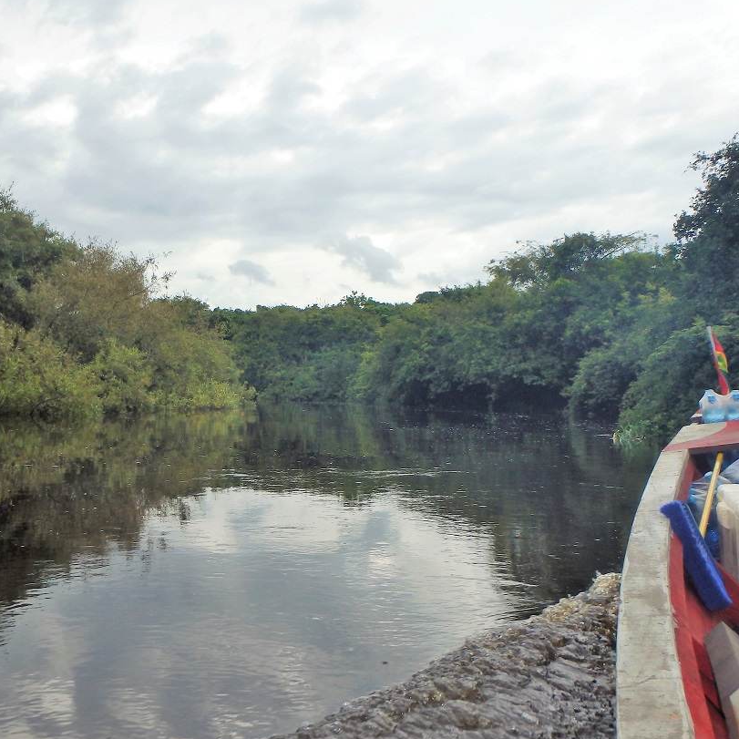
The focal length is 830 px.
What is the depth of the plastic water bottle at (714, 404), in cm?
930.5
